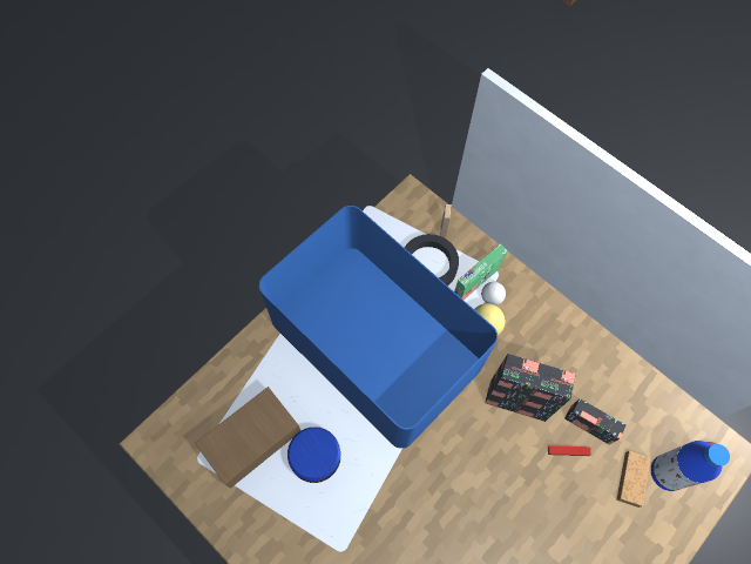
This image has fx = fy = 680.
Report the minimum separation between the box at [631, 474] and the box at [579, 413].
2.8 cm
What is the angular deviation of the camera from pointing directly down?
23 degrees
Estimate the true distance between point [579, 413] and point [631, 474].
12.8 cm
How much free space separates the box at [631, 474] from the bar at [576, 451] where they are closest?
5.5 cm
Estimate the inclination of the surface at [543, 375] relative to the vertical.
90 degrees
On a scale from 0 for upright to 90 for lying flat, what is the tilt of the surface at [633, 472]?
89 degrees
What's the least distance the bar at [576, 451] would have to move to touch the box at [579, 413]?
2.3 cm
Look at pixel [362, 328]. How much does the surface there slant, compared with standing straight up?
90 degrees
